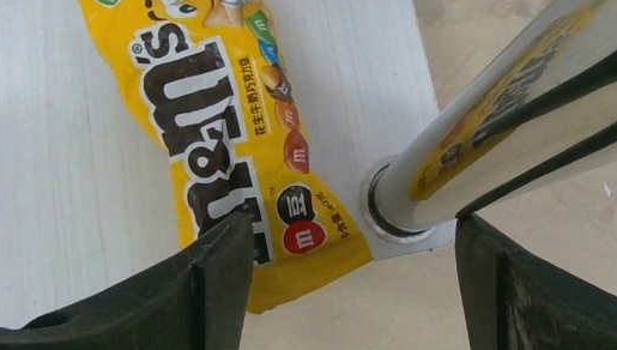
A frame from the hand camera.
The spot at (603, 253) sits 9.8 inches from the camera.
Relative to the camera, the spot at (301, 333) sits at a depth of 9.2 inches.
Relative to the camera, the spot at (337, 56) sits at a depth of 7.6 inches.
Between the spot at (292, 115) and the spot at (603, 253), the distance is 7.4 inches.
